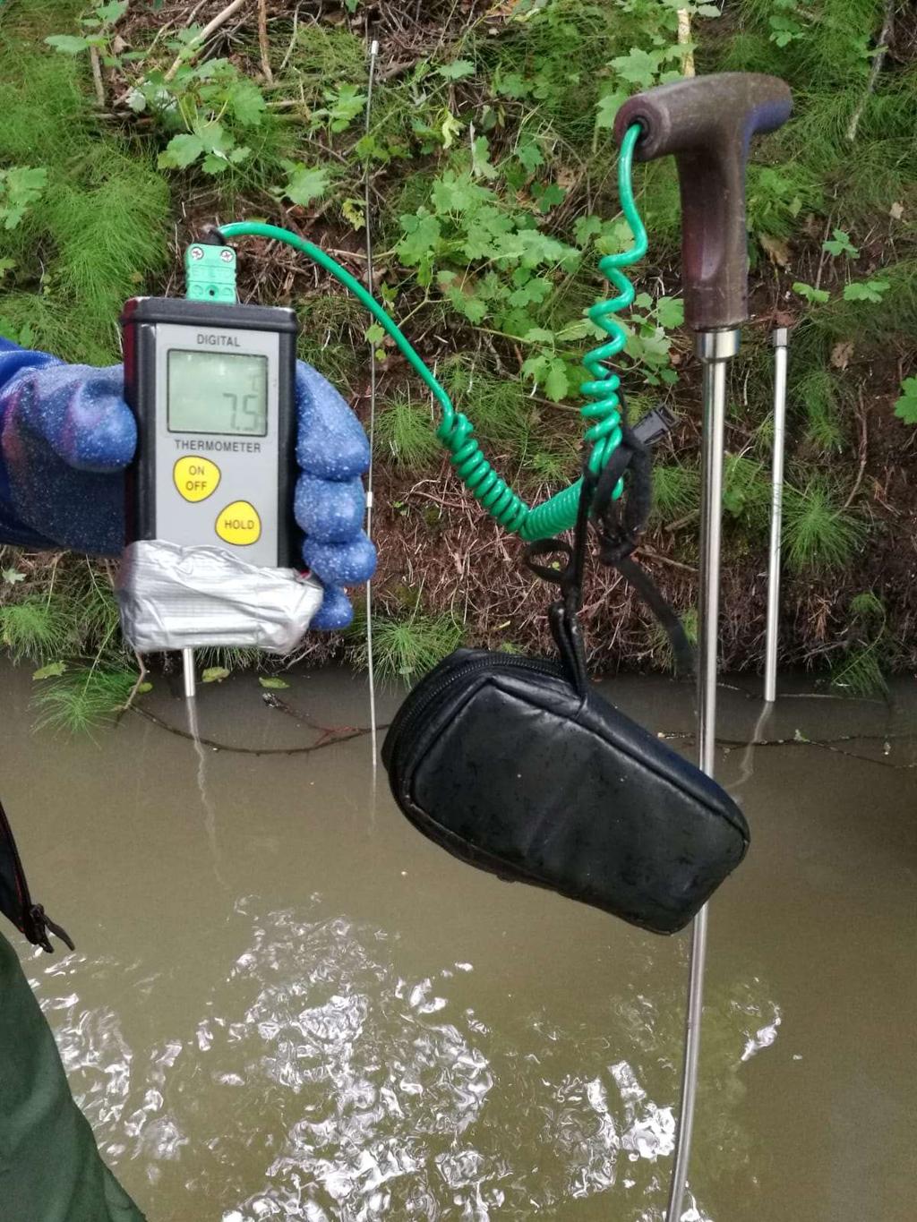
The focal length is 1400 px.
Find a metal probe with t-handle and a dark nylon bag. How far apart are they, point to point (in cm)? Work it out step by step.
Metal probe with t-handle: pixel (718, 320), depth ≈ 66.1 cm
Dark nylon bag: pixel (559, 776), depth ≈ 64.1 cm
Offset across the image ≈ 22.6 cm
Depth offset = 66.1 - 64.1 = 2.0 cm
Total distance = sqrt(offset across the image^2 + depth offset^2) = sqrt(22.6^2 + 2.0^2) = 22.7 cm
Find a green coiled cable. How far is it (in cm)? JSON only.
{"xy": [461, 424], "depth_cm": 76.5}
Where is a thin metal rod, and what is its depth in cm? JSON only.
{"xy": [370, 473], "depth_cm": 154.7}
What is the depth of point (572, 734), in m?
0.640
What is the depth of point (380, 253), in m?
1.632
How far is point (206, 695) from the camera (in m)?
1.528
